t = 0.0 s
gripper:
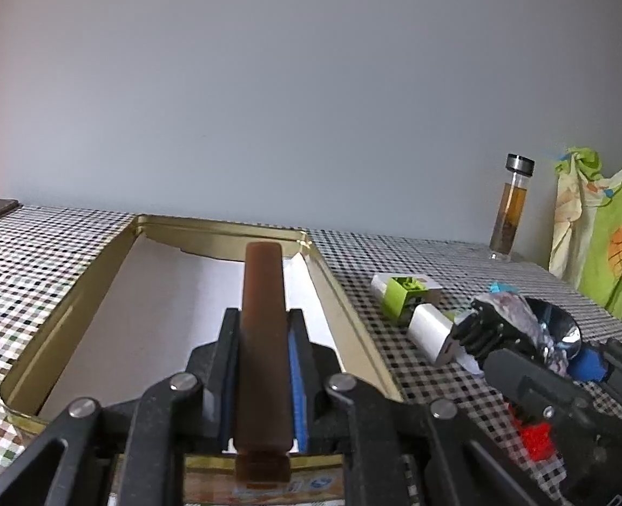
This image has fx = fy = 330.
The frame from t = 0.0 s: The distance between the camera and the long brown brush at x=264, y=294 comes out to 12cm.
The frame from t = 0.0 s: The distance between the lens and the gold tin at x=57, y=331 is 15cm.
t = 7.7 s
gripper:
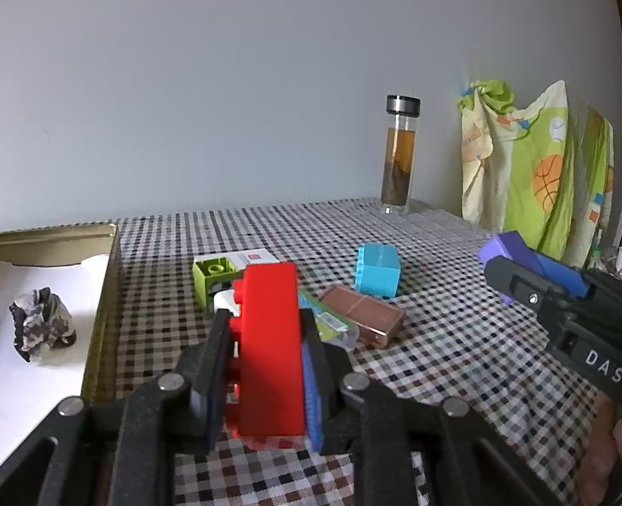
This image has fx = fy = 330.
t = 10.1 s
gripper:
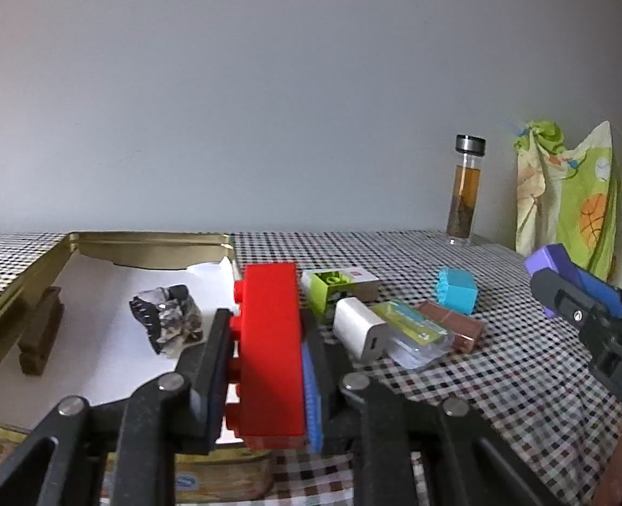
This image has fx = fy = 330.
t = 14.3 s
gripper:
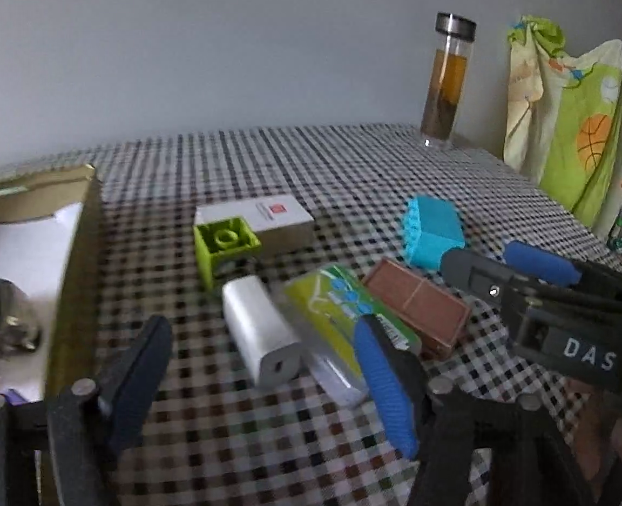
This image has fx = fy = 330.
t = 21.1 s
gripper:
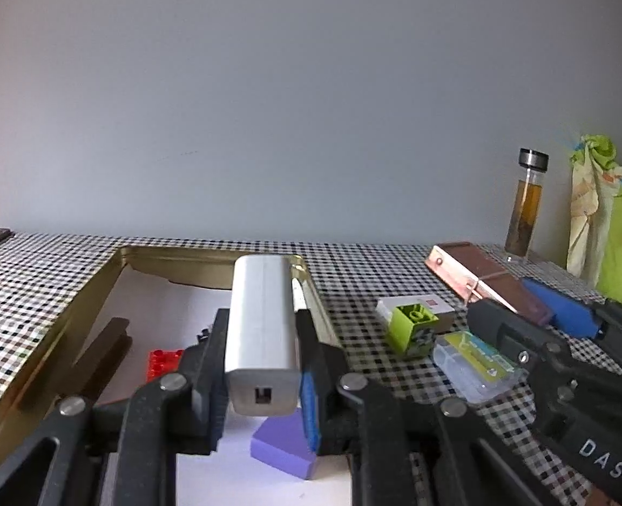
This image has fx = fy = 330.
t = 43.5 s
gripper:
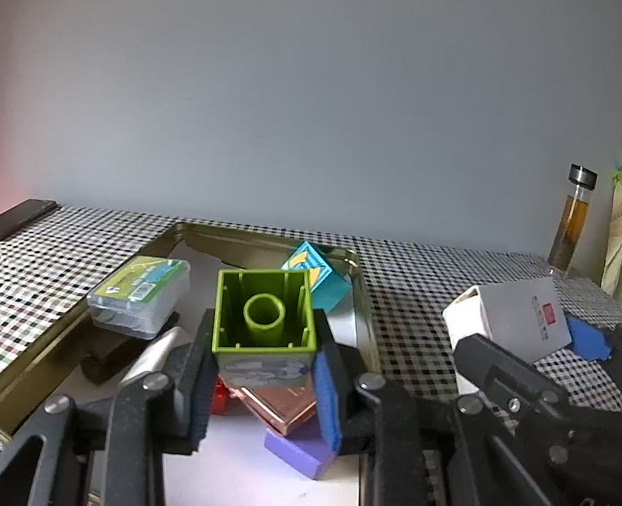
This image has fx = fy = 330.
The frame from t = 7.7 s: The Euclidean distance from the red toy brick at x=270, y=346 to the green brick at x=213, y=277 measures 16cm.
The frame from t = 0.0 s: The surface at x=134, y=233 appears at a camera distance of 32cm.
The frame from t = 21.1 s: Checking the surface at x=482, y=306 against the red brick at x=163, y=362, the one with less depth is the surface at x=482, y=306.
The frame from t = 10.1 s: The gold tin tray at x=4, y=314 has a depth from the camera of 16cm.
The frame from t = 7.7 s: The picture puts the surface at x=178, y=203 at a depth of 50cm.
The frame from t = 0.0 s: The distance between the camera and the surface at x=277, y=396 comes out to 9cm.
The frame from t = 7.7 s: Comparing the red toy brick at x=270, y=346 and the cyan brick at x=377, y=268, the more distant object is the cyan brick.
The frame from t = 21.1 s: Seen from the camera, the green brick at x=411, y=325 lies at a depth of 26cm.
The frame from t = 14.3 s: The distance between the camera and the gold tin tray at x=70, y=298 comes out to 13cm.
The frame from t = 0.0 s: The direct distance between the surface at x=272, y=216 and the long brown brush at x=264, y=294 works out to 45cm.
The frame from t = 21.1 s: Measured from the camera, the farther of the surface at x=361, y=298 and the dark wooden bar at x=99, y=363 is the surface at x=361, y=298.
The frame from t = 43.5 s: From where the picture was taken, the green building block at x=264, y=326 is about 10cm away.
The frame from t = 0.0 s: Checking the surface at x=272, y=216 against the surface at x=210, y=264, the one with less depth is the surface at x=210, y=264.
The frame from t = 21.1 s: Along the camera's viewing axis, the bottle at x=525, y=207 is 53cm out.
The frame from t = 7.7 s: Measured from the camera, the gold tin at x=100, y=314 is 17cm away.
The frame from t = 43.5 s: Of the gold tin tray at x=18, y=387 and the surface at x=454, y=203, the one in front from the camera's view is the gold tin tray at x=18, y=387.
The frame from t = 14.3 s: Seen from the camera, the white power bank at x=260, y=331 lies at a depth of 14cm.
